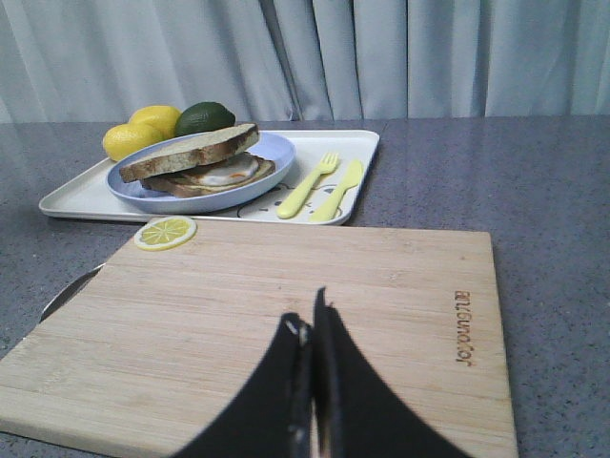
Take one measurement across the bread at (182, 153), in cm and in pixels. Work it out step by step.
Actual span ≈ 16.4 cm
Opposite edges: (120, 168), (258, 136)
Apparent span = √((258 − 120)² + (168 − 136)²) = 142 px
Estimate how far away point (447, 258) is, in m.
0.36
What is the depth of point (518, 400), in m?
0.27
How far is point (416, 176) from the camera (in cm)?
54.0
